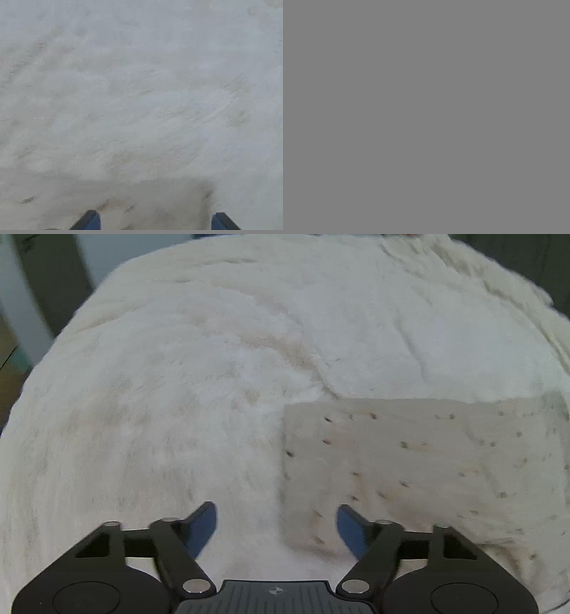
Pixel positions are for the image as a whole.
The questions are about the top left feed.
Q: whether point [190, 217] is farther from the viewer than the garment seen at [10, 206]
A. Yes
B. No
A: B
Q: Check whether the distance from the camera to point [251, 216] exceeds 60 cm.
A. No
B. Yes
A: A
